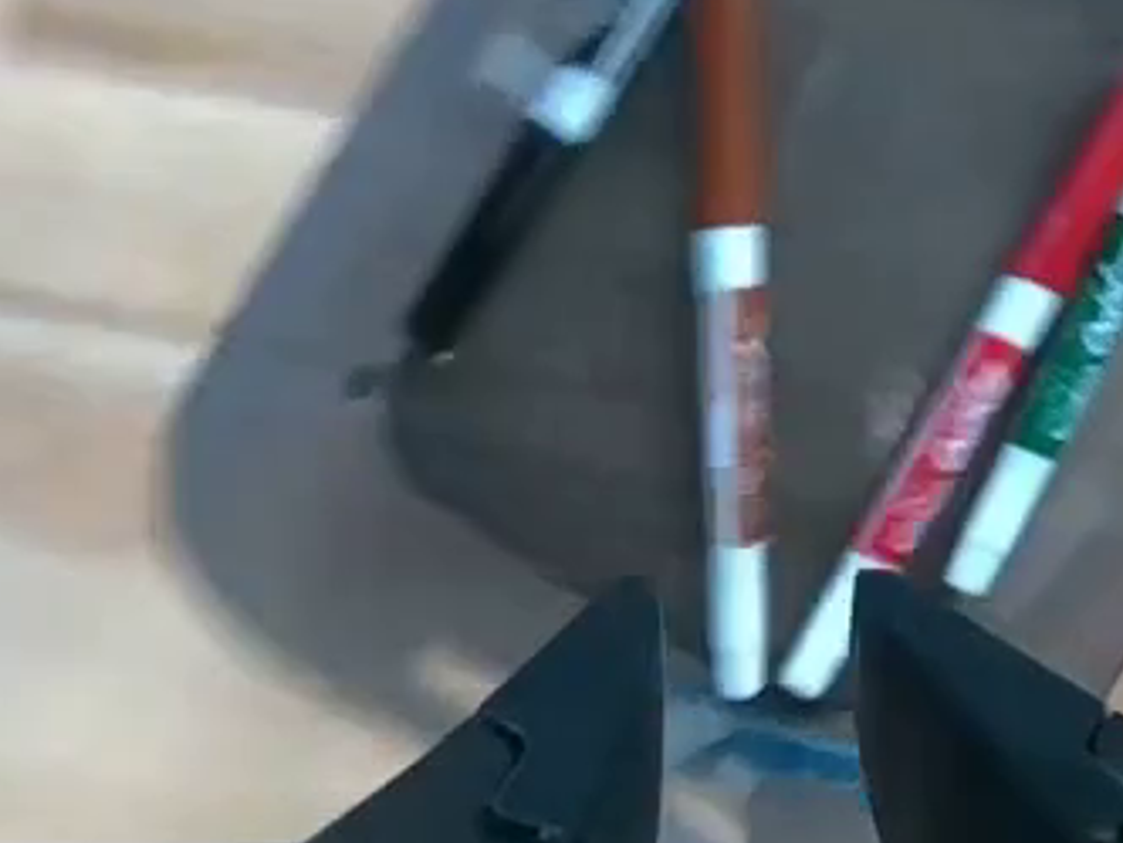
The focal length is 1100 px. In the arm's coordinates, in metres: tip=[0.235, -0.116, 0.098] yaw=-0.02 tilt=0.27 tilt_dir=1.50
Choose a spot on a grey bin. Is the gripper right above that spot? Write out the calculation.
Grey bin: at (982, 22)
Spot straight below the gripper: (709, 479)
Gap right in the image ≈ 0.053 m
Gap up in the image ≈ 0.087 m
Image right, in the arm's axes = (cos(yaw), sin(yaw)) = (cos(-0.02), sin(-0.02)) = (1.000, -0.020)
Image up, in the arm's axes = (-sin(yaw), cos(yaw)) = (0.020, 1.000)
Move = gap right · image right + gap up · image up = 0.053 · (1.000, -0.020) + 0.087 · (0.020, 1.000) = (0.055, 0.086) m
Goal = tip + move = (0.235, -0.116) + (0.055, 0.086) = (0.290, -0.030) m
Length of the move = √(0.055² + 0.086²) = 0.102 m
Lined up (within 0.02 m)? 0.102 ≥ 0.02, so no
